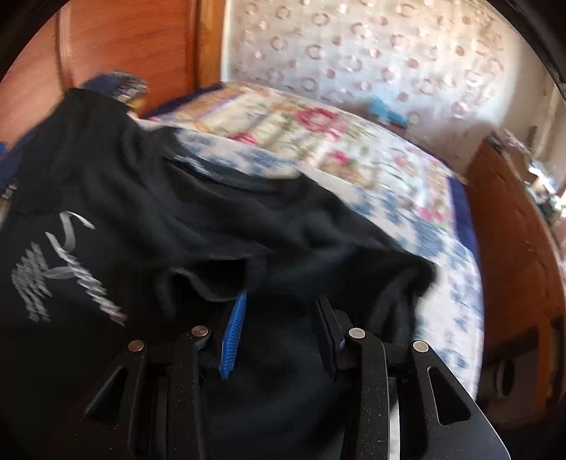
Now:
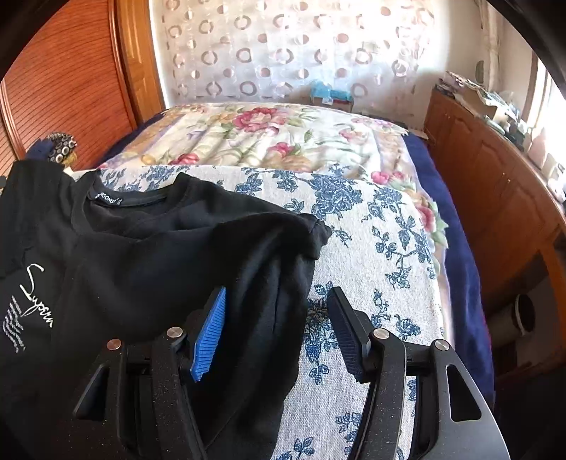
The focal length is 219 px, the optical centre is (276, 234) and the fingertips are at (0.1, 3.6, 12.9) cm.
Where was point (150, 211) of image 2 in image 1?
[263, 202]
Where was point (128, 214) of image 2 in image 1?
[235, 196]
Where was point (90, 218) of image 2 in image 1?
[171, 182]
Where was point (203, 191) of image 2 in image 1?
[327, 201]
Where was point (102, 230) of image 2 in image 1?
[192, 204]
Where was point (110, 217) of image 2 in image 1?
[205, 191]
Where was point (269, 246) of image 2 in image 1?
[402, 284]
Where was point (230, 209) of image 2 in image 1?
[356, 231]
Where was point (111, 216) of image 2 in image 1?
[208, 191]
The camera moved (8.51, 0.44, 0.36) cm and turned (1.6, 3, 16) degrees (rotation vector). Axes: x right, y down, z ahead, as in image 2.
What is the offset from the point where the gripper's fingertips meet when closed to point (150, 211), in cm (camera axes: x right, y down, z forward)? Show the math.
Match in image 1: (263, 202)
Lens distortion: too large to triangulate
Estimated depth ≈ 16.8 cm
Right of the camera ≈ -11.0 cm
Down from the camera ≈ -2.0 cm
From the fingertips = (right, down, depth) - fingertips = (-11.0, -2.0, 16.8) - (0.1, 3.6, 12.9) = (-11.1, -5.6, 3.9) cm
Would closing now pinch that exact spot? no
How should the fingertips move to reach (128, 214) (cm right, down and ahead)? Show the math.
Match in image 1: (235, 196)
Lens distortion: too large to triangulate
Estimated depth ≈ 16.5 cm
Right of the camera ≈ -13.4 cm
Down from the camera ≈ -1.8 cm
From the fingertips = (right, down, depth) - fingertips = (-13.4, -1.8, 16.5) - (0.1, 3.6, 12.9) = (-13.5, -5.4, 3.6) cm
Would closing now pinch that exact spot? no
